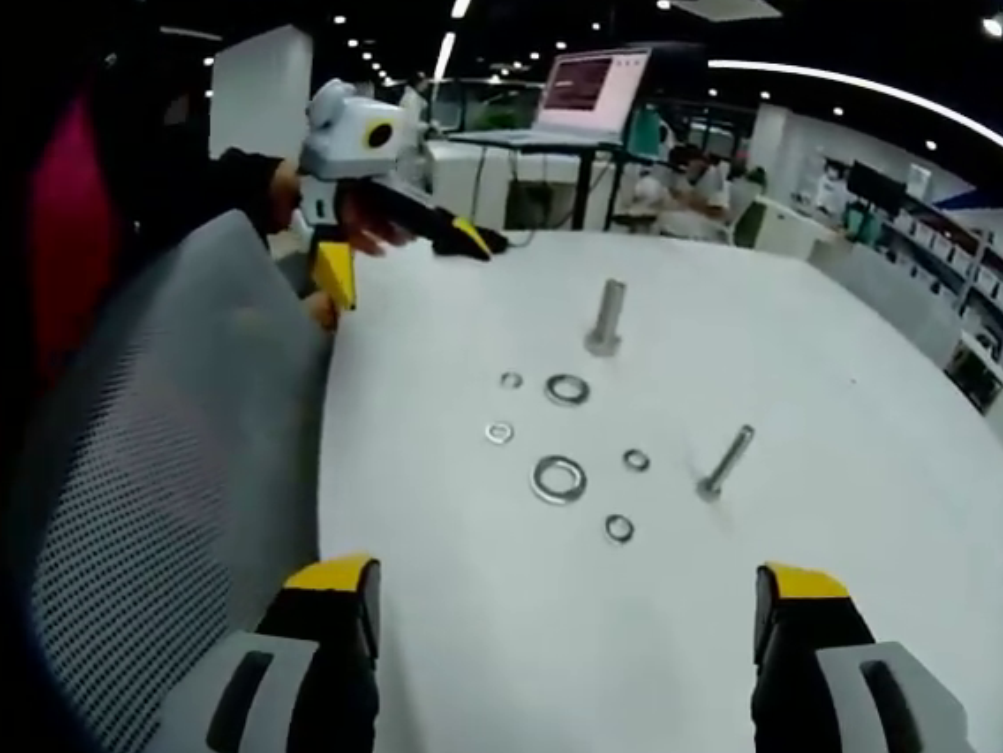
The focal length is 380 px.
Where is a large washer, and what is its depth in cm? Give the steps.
Position in the image: (557, 479)
Edge pixels: (532, 479), (587, 479)
Apparent size = 587 - 532 = 55 px
True size ≈ 3.5 cm
Depth = focal length · true size / apparent size = 380 · 3.5 / 55 = 24.2 cm
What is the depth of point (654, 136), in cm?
155.9
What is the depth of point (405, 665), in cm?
13.6
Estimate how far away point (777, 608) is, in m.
0.076
